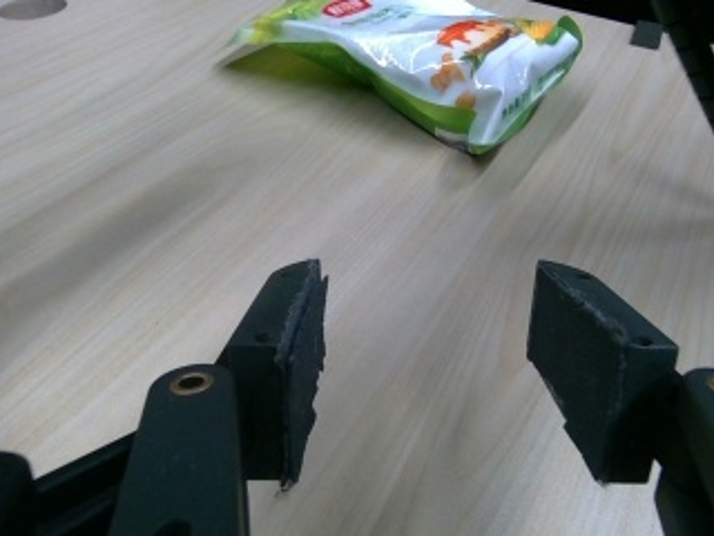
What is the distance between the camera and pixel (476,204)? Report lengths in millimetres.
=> Approximately 236 millimetres.
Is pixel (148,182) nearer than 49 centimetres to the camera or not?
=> yes
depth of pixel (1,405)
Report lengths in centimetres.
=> It's roughly 17.4 centimetres from the lens.
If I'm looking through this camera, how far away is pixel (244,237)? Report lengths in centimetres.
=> Pixel (244,237) sits about 22.4 centimetres away.
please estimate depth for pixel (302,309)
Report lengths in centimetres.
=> Somewhere near 8.6 centimetres.
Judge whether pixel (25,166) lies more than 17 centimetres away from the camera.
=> yes
